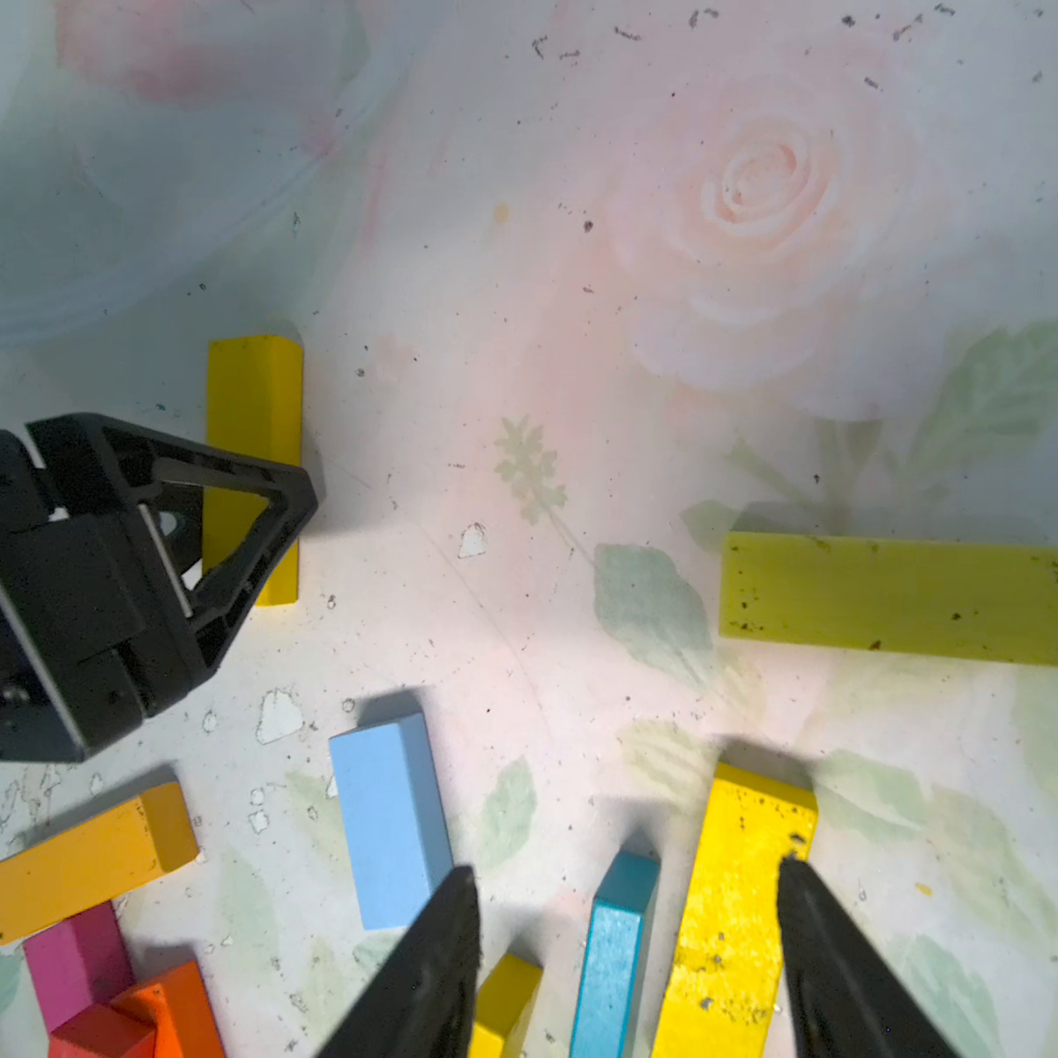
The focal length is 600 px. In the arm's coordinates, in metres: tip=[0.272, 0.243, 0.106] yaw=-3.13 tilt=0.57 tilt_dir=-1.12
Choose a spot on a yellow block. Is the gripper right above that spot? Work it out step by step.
Yellow block: at (744, 897)
Going straight down, the gripper lands at: (692, 731)
Error right in the picture ≈ 0.016 m
Error up in the picture ≈ -0.039 m
Picture right, in the arm's axes = (cos(yaw), sin(yaw)) = (cos(-3.13), sin(-3.13)) = (-1.000, -0.012)
Picture up, in the arm's axes = (-sin(yaw), cos(yaw)) = (0.012, -1.000)
Move = error right × picture right + error up × picture up = 0.016 × (-1.000, -0.012) + (-0.039) × (0.012, -1.000) = (-0.016, 0.039) m
New position = tip + move = (0.272, 0.243) + (-0.016, 0.039) = (0.256, 0.282) m
Length of the move = √((-0.016)² + 0.039²) = 0.042 m
Lined up (within 0.02 m)? 0.042 ≥ 0.02, so no
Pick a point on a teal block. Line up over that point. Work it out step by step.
Teal block: at (616, 954)
Going straight down, the gripper lands at: (692, 731)
Error right in the picture ≈ -0.019 m
Error up in the picture ≈ -0.052 m
Picture right, in the arm's axes = (cos(yaw), sin(yaw)) = (cos(-3.13), sin(-3.13)) = (-1.000, -0.012)
Picture up, in the arm's axes = (-sin(yaw), cos(yaw)) = (0.012, -1.000)
Move = error right × picture right + error up × picture up = -0.019 × (-1.000, -0.012) + (-0.052) × (0.012, -1.000) = (0.018, 0.052) m
New position = tip + move = (0.272, 0.243) + (0.018, 0.052) = (0.290, 0.295) m
Length of the move = √(0.018² + 0.052²) = 0.055 m
Already lined up (within 0.02 m)? 0.055 ≥ 0.02, so no
